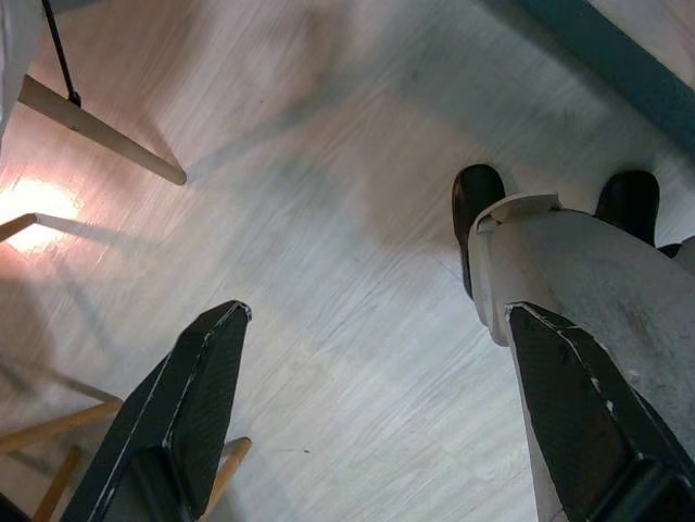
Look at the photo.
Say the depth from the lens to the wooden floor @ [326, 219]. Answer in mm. 638
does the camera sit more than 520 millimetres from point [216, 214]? yes
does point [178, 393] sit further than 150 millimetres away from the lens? no
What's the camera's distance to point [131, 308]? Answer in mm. 730
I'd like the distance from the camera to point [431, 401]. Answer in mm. 694
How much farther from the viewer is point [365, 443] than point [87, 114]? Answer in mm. 303
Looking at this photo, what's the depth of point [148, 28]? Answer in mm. 609
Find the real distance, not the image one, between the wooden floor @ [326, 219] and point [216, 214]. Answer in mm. 165
